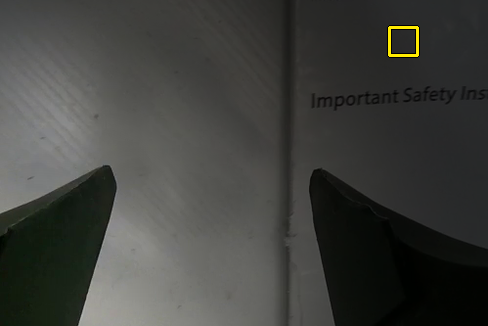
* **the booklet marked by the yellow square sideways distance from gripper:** right: 3.6 inches
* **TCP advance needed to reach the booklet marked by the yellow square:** 2.8 inches
